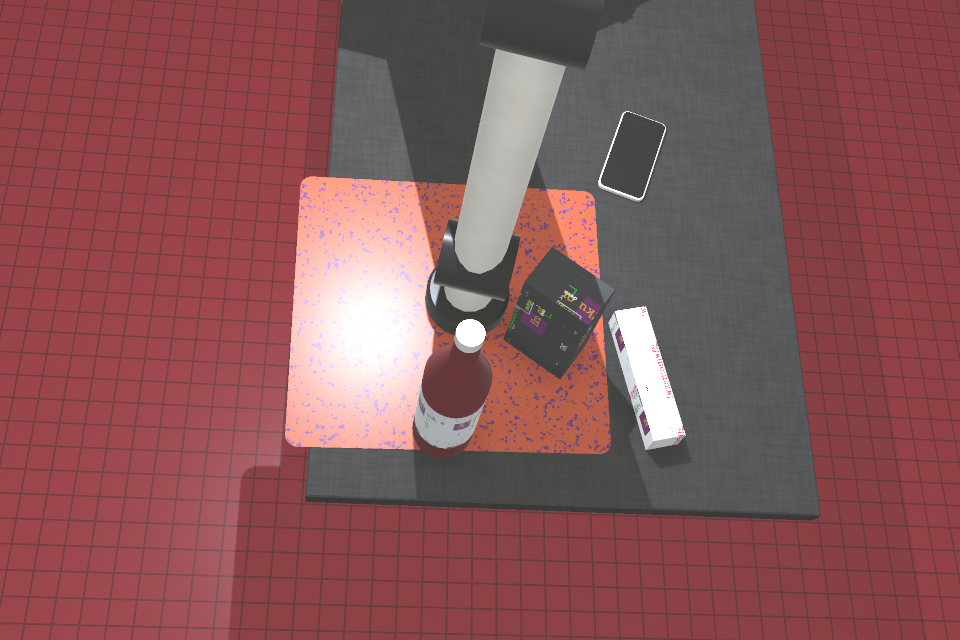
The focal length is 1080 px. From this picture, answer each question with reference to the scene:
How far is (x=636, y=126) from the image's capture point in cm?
158.5

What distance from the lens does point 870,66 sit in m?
2.905

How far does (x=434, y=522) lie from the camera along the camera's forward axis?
2.242 meters

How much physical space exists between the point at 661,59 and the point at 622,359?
0.514 meters

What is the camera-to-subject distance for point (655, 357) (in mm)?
1400

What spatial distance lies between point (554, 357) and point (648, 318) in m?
0.146

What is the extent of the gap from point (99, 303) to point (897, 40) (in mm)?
2180

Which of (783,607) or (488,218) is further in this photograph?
(783,607)

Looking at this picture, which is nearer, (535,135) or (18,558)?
(535,135)

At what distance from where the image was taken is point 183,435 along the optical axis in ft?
7.385

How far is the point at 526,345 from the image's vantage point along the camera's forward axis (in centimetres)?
139.4

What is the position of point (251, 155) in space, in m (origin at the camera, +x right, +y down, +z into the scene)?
(-0.538, -0.387, 2.549)

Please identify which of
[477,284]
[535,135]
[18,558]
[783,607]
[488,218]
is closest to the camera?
[535,135]

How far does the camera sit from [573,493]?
53.15 inches

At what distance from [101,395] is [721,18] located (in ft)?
4.737

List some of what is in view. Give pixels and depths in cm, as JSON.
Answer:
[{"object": "bottle", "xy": [452, 393], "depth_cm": 116.5}, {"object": "box", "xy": [646, 378], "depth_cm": 138.6}]

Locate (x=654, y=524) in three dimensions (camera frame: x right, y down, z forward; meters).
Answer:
(0.371, 0.434, 2.300)

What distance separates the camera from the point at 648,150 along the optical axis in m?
1.570
